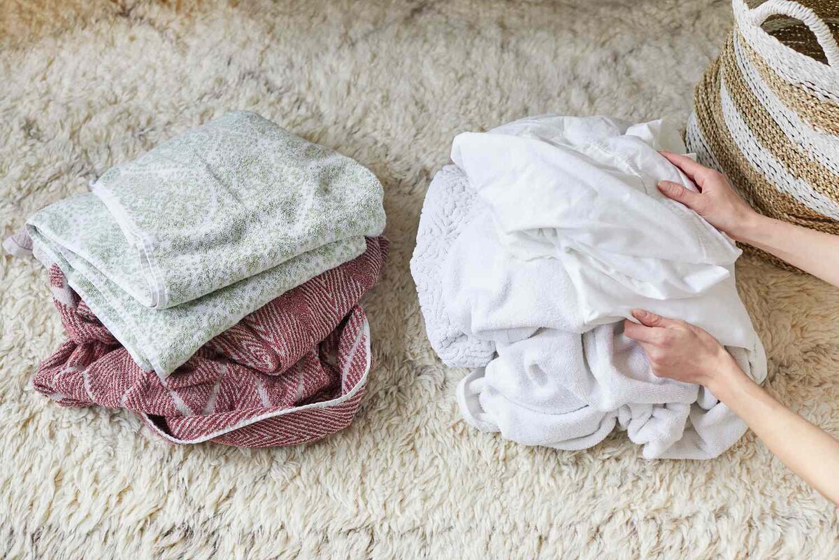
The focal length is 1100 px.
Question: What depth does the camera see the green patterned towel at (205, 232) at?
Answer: About 1.24 m.

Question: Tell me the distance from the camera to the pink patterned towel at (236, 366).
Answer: Roughly 1.28 m from the viewpoint.

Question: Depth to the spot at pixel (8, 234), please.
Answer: About 1.40 m from the camera.

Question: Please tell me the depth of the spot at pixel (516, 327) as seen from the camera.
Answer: Looks like 1.21 m.

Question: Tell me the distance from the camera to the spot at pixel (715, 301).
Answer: It's 1.19 m away.

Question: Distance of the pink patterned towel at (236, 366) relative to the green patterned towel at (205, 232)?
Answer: Around 0.16 m.

